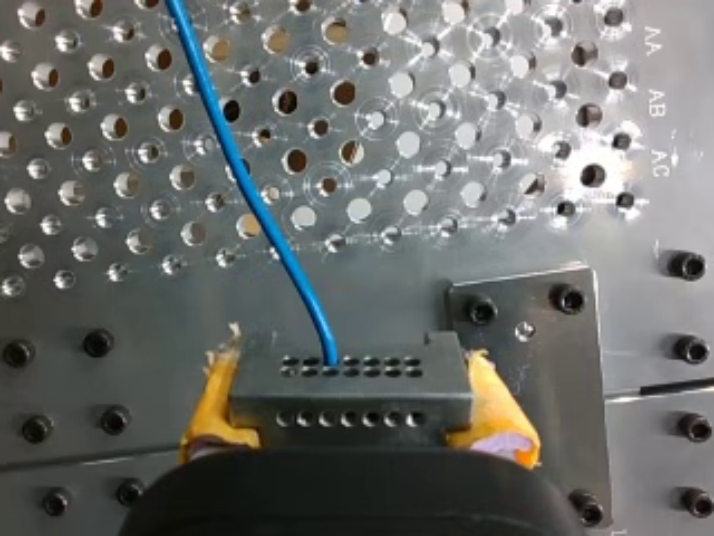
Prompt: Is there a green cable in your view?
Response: No, the only cable in view is blue.

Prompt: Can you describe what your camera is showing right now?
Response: A grey block with rows of holes sits between two worn yellow-orange fingertips, with a blue cable running from it across a metal surface full of holes and dark bolts.

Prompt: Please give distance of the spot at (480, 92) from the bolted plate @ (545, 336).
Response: about 87 mm

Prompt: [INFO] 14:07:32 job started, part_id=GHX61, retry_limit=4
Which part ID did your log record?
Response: GHX61

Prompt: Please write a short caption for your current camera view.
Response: A blue cable runs from a grey perforated block over a drilled metal panel.

